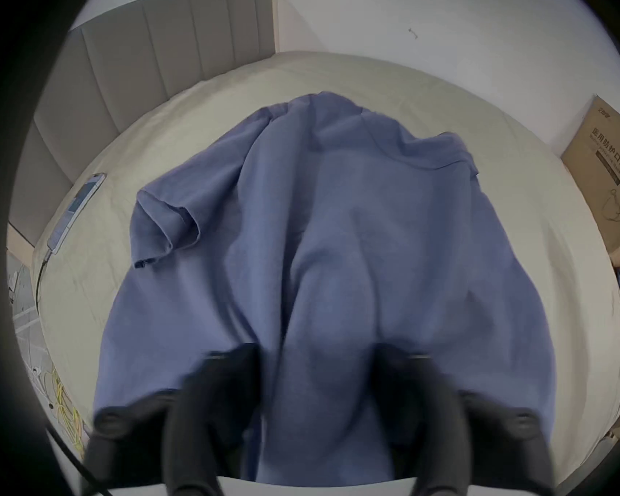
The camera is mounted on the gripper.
Q: Compute the depth of pixel (220, 149) in camera coordinates. (Unit: centimeters) Tell me briefly.
A: It's 19.4 cm away.
Q: Need the closer of pixel (467, 159) and pixel (440, 98) to the camera. Tell me briefly.
A: Pixel (467, 159), it seems.
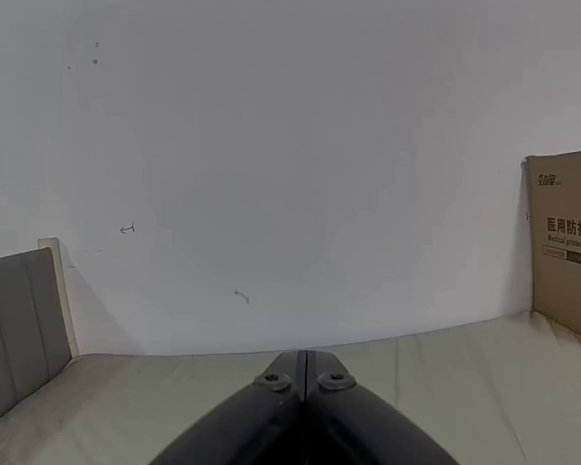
Q: Compute the depth of pixel (206, 246) in camera coordinates. (Unit: centimeters) Tell me briefly.
A: It's 112.9 cm away.
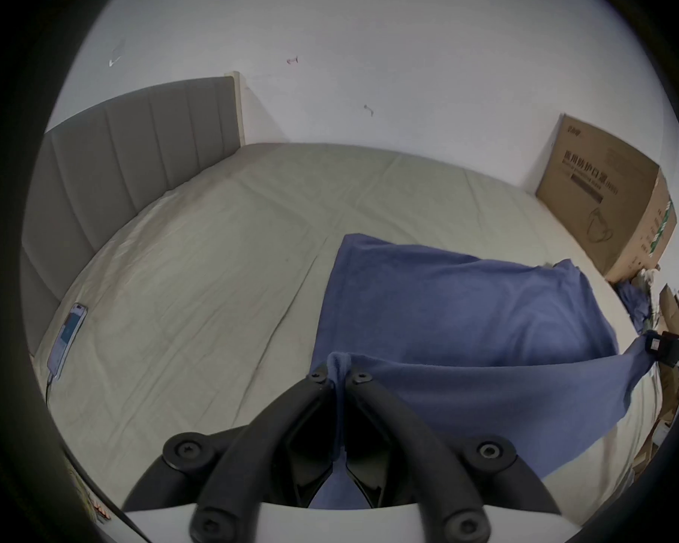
Q: Compute the depth of pixel (345, 335) in camera coordinates. (Unit: centimeters) Tell me briefly.
A: It's 21.5 cm away.
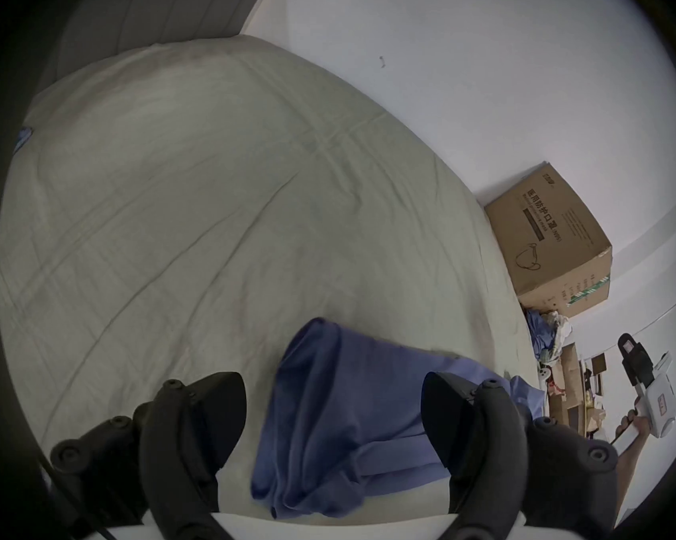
Q: Compute the depth of pixel (291, 317) in camera coordinates. (Unit: centimeters) Tell me briefly.
A: It's 17.5 cm away.
